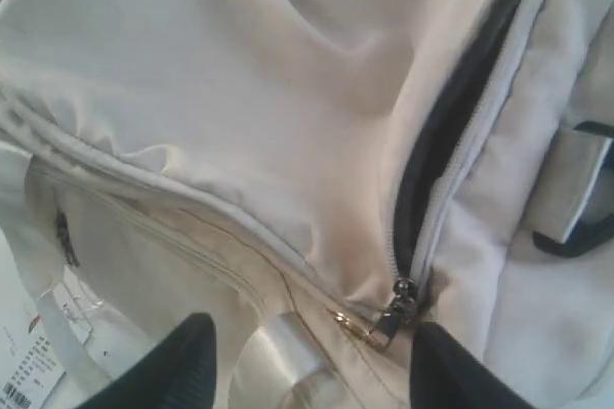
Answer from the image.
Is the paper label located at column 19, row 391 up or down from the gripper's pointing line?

down

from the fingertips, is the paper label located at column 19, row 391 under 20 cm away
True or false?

false

